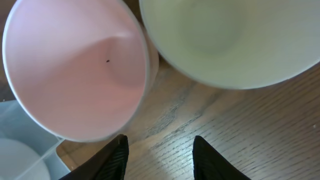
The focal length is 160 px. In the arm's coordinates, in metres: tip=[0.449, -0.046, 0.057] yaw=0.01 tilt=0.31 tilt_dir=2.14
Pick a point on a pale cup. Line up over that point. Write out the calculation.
Pale cup: at (230, 40)
Where the gripper would land: (169, 113)
Offset right in the image ≈ 0.050 m
Offset up in the image ≈ 0.069 m
Image right, in the arm's axes = (cos(yaw), sin(yaw)) = (cos(0.01), sin(0.01)) = (1.000, 0.010)
Image up, in the arm's axes = (-sin(yaw), cos(yaw)) = (-0.010, 1.000)
Move = offset right × image right + offset up × image up = 0.050 × (1.000, 0.010) + 0.069 × (-0.010, 1.000) = (0.049, 0.070) m
Target = tip + move = (0.449, -0.046) + (0.049, 0.070) = (0.498, 0.024) m
Distance to move = √(0.049² + 0.070²) = 0.085 m
Lined up to begin with (within 0.02 m)? 0.085 ≥ 0.02, so no
